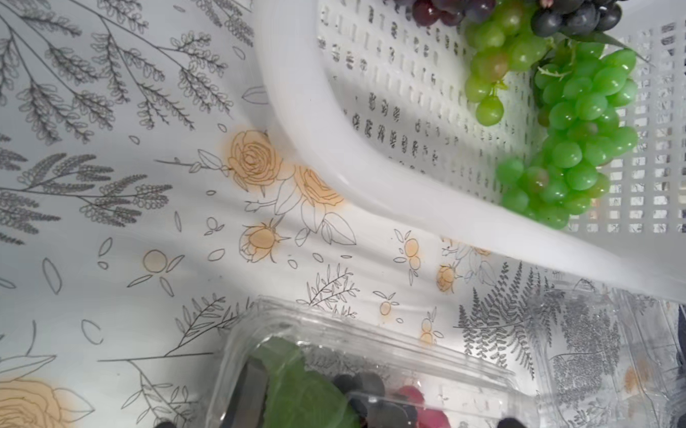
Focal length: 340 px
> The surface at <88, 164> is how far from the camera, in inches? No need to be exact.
5
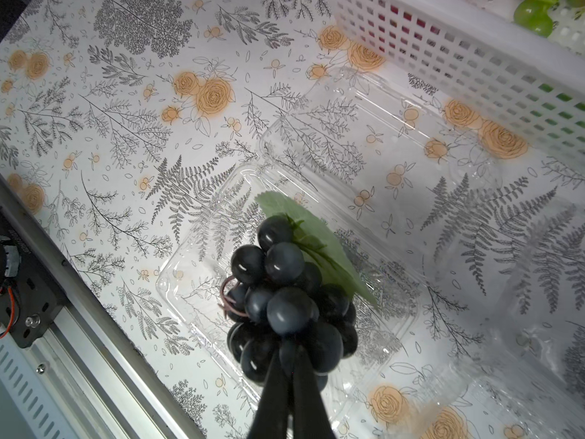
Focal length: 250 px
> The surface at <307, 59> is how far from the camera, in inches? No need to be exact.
10
